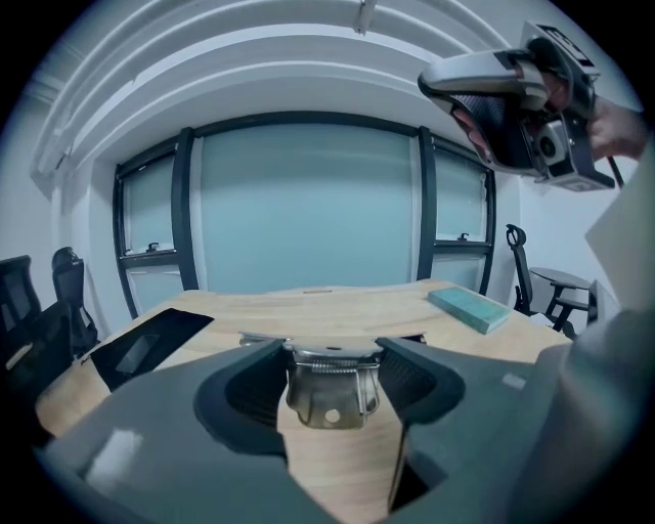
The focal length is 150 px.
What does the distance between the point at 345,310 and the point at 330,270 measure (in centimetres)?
54.7

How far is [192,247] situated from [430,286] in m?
1.450

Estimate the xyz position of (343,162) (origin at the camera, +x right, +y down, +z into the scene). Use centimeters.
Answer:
(8.8, -64.8, 88.1)

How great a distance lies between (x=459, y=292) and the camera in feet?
1.541

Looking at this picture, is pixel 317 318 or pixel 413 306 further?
pixel 413 306

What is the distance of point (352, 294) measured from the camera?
0.612 meters

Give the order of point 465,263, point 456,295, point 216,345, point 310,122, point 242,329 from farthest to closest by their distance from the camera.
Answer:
point 465,263 → point 310,122 → point 456,295 → point 242,329 → point 216,345

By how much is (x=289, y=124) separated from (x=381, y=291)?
1.151 meters

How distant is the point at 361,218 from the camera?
0.967m

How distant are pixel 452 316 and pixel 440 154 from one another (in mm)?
1260

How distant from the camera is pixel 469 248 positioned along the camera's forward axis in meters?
1.063

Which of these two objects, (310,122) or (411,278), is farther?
(411,278)

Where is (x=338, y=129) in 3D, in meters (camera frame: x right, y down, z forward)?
(0.057, -0.886, 0.829)

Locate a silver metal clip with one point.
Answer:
(328, 394)

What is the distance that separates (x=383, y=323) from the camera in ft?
1.297

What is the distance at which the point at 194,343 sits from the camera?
28.1cm

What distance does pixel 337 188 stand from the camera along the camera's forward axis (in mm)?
913

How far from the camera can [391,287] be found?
2.217 feet
